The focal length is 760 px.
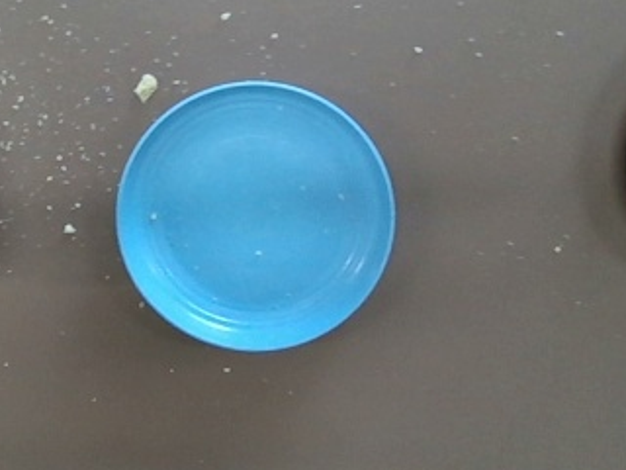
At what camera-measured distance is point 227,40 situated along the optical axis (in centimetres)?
52.8

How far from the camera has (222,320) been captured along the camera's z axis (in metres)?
0.570

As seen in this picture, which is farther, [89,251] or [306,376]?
[306,376]

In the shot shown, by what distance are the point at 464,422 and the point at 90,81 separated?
0.389m

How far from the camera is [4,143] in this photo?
0.533 m

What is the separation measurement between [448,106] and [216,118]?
0.166 m

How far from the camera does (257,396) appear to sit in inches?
23.74

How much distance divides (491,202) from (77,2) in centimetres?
33.2

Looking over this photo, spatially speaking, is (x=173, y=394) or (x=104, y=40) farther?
(x=173, y=394)

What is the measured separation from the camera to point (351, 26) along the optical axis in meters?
0.533

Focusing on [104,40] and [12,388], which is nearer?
[104,40]

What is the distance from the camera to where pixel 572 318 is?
60.5cm

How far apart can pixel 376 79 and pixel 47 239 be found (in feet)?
0.887

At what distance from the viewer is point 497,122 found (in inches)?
22.07

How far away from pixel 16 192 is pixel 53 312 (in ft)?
0.321

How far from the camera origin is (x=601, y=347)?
2.011ft

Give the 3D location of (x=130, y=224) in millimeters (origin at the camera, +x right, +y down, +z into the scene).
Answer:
(-133, -8, 538)

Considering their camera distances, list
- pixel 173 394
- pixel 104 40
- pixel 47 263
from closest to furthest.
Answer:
pixel 104 40
pixel 47 263
pixel 173 394

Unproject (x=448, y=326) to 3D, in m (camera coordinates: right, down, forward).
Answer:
(0.101, 0.069, 0.599)

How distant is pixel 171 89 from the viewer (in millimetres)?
534

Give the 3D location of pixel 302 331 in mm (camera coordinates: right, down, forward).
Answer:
(-10, 71, 569)

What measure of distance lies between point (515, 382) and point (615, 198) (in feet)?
0.517

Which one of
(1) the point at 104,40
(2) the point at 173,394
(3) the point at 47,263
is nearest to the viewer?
(1) the point at 104,40
